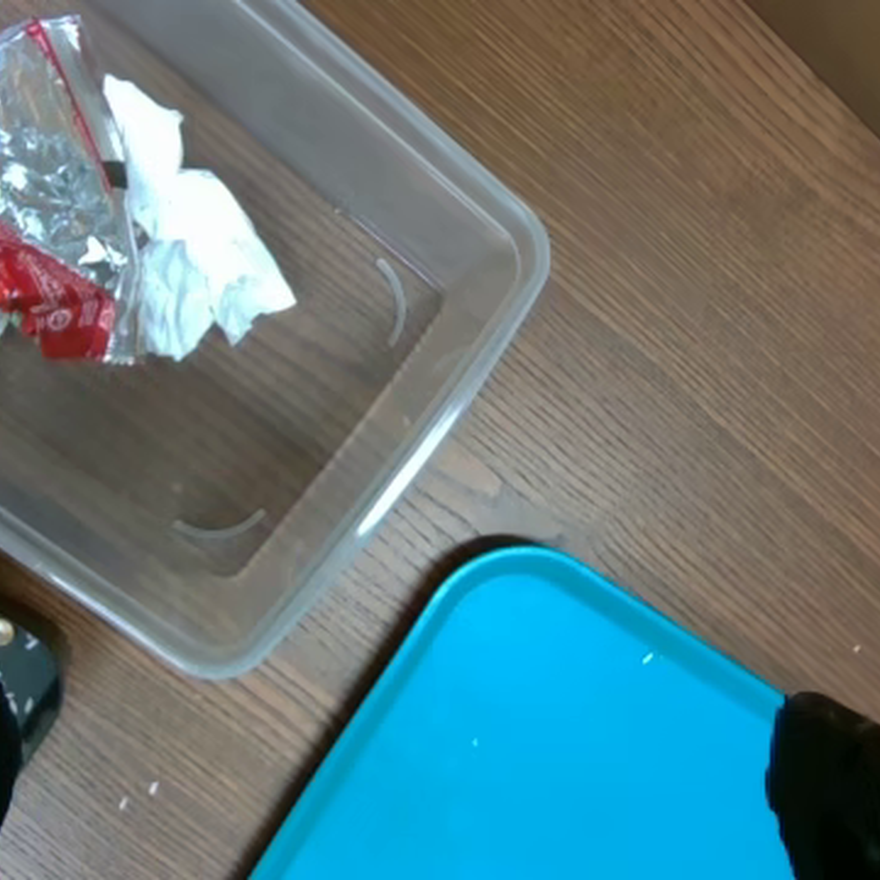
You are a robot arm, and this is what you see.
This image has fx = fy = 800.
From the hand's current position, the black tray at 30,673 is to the left.
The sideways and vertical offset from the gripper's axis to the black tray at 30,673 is 15 cm left and 15 cm down.
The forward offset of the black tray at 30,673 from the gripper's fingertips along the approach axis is 18 cm.
